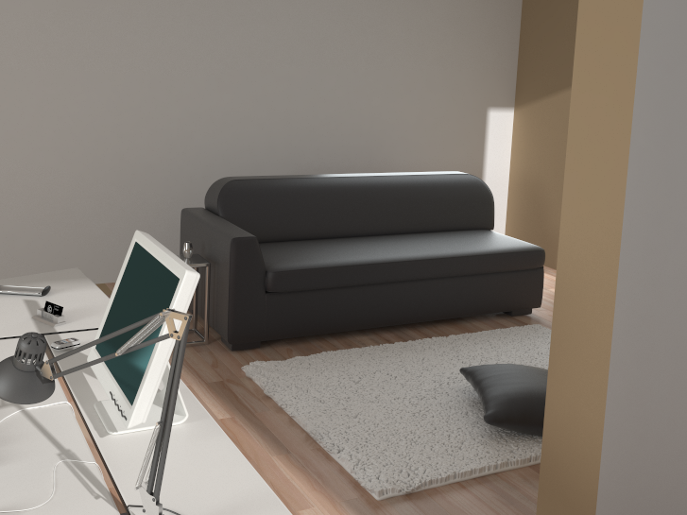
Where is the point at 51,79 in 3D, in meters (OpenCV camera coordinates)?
(-1.92, -1.16, 5.33)

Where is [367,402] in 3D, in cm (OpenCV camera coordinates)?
(11, 67, 400)

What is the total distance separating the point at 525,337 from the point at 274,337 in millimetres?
1512

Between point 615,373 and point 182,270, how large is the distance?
4.50ft

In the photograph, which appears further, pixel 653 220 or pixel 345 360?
pixel 345 360

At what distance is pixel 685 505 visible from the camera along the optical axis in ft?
9.30

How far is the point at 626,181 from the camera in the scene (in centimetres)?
240

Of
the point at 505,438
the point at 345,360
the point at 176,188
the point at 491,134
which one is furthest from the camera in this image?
the point at 491,134

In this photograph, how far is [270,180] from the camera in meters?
5.30

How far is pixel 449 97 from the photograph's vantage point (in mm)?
6822

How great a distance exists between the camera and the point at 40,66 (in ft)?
17.3

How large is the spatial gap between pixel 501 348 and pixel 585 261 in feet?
7.62

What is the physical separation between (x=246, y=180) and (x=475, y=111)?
2572mm

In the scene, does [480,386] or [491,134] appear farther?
[491,134]

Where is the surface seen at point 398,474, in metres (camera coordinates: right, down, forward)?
(0.21, 0.84, 3.35)

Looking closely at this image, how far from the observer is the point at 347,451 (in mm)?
3511

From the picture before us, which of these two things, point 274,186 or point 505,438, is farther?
point 274,186

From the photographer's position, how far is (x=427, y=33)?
21.6 feet

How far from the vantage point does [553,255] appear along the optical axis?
6.90 meters

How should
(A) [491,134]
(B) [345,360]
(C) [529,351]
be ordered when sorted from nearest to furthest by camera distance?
1. (B) [345,360]
2. (C) [529,351]
3. (A) [491,134]

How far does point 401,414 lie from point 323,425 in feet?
1.25

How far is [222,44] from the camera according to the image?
581 cm

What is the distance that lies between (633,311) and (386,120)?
4.28 meters
